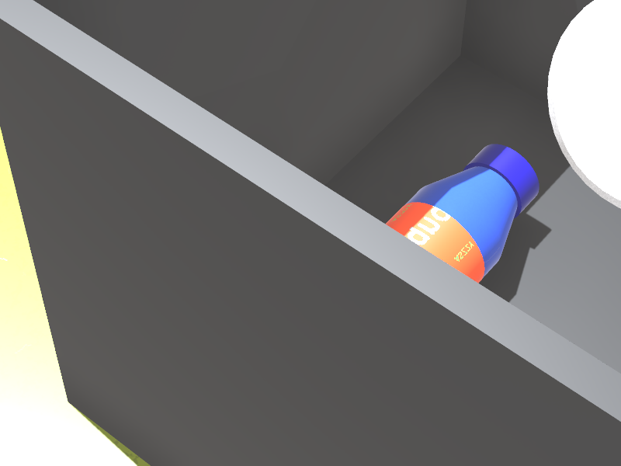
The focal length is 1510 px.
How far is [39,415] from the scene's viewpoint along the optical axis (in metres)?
0.60

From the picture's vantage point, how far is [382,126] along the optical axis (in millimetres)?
679

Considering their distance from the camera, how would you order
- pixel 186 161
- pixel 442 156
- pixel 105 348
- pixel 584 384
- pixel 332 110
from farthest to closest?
pixel 442 156 → pixel 332 110 → pixel 105 348 → pixel 186 161 → pixel 584 384

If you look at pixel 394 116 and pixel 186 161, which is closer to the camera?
pixel 186 161

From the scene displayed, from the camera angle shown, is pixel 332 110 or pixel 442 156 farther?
pixel 442 156

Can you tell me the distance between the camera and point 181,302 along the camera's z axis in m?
0.46

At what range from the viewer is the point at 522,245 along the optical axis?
643 millimetres

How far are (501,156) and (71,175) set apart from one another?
0.743ft

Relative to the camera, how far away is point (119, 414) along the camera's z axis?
0.57 metres

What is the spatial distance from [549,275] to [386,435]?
0.22 meters

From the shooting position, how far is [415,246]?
0.37 m

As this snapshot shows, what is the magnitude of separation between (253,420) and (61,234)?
86 mm

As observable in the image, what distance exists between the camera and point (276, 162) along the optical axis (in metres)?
0.39

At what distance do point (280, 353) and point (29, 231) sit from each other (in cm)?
11.6

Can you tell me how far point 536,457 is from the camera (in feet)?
1.24

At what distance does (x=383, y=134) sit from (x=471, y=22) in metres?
0.07

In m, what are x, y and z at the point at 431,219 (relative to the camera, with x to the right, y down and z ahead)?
(0.047, -0.005, 0.596)

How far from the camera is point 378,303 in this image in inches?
15.01

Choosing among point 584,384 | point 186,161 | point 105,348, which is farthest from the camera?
point 105,348

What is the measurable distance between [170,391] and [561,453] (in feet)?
0.60

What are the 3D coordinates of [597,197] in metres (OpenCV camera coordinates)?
(0.125, -0.015, 0.658)

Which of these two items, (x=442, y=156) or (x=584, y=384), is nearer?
(x=584, y=384)

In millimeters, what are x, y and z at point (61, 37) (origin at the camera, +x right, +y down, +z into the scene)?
(-68, -53, 415)
